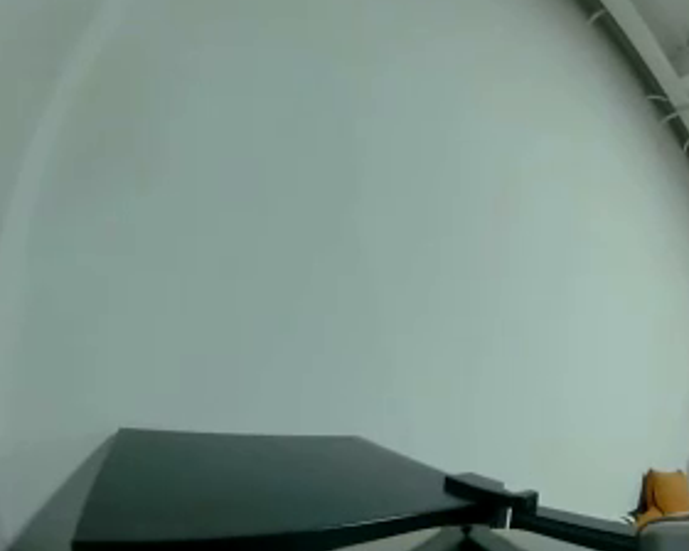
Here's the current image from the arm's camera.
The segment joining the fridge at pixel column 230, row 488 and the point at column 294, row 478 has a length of 73 millimetres.
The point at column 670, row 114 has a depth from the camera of 1534 millimetres.
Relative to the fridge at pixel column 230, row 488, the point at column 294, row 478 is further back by 48 millimetres.
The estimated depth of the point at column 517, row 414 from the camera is 813 millimetres.
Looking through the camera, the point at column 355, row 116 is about 719 millimetres away.
